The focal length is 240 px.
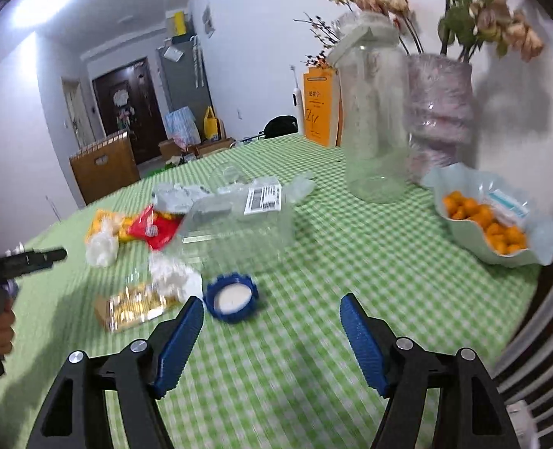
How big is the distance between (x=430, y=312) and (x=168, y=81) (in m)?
3.118

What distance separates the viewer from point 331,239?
0.925ft

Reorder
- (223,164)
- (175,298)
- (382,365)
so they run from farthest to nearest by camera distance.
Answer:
(223,164)
(175,298)
(382,365)

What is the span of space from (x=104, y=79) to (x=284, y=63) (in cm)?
429.0

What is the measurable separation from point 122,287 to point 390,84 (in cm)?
44.7

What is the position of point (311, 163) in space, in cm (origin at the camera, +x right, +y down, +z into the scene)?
(7.6, -13.4, 50.2)

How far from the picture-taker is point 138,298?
23.9 cm

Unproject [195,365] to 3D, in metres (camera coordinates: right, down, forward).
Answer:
(-0.071, 0.122, 0.169)

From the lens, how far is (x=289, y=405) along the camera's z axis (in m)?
0.134

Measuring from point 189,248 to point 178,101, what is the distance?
288.8 cm

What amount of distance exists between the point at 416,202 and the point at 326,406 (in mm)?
311

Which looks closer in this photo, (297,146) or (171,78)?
(297,146)

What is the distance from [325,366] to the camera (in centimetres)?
15.7

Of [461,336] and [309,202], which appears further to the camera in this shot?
[309,202]

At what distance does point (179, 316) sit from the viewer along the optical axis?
0.089 meters

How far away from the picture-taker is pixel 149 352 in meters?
0.064

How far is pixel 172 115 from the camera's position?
2.227 meters

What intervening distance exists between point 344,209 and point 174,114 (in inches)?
99.93

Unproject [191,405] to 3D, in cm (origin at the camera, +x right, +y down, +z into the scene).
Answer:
(-6.7, 14.2, 13.7)

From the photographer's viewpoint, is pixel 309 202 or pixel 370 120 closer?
pixel 370 120

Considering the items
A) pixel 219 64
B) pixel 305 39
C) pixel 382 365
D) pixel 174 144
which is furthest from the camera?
pixel 174 144

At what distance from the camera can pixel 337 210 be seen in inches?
13.13

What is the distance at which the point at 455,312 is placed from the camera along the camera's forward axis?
164 mm
